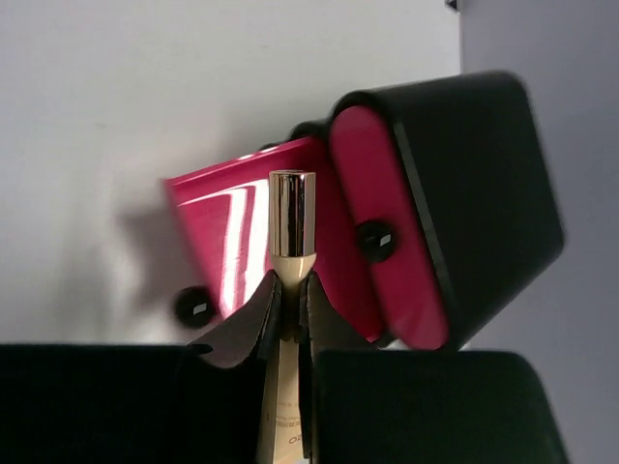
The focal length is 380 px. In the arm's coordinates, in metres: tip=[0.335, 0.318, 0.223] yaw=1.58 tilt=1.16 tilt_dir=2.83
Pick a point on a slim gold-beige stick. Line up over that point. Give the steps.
Slim gold-beige stick: pixel (291, 217)
Spot straight below the gripper: (184, 287)
Offset right in the image ≈ -0.008 m (measured parallel to the ground, though from here the point appears right of the landing spot)
Offset up in the image ≈ 0.022 m
Image right, in the arm's axes = (cos(yaw), sin(yaw)) = (cos(1.58), sin(1.58)) = (-0.009, 1.000)
Image up, in the arm's axes = (-sin(yaw), cos(yaw)) = (-1.000, -0.009)
Move = offset right × image right + offset up × image up = -0.008 × (-0.009, 1.000) + 0.022 × (-1.000, -0.009) = (-0.022, -0.008) m
Target = tip + move = (0.335, 0.318) + (-0.022, -0.008) = (0.313, 0.310) m
Distance to move = √((-0.022)² + (-0.008)²) = 0.023 m
Lined up before the move (within 0.02 m)? 0.023 ≥ 0.02, so no
